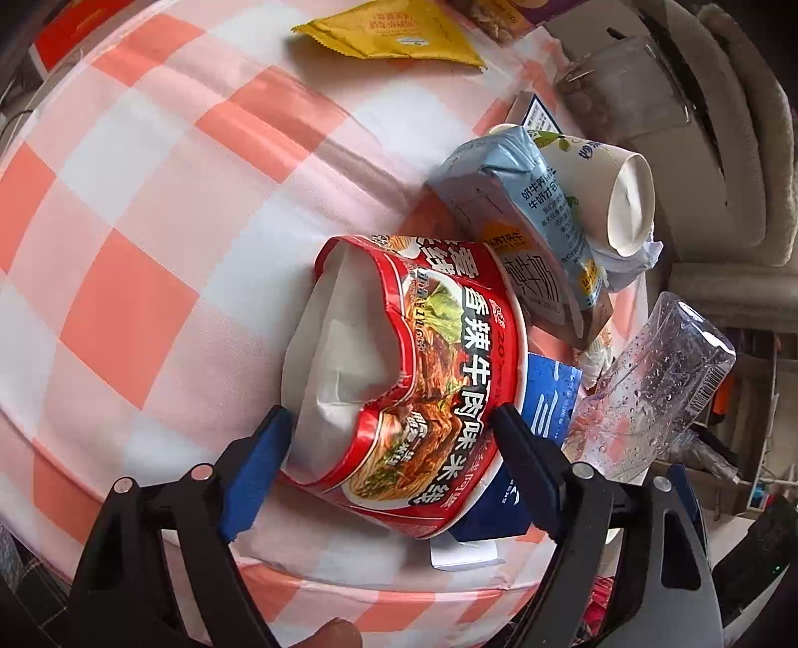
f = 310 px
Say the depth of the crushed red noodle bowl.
86 millimetres

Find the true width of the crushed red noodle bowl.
76 millimetres

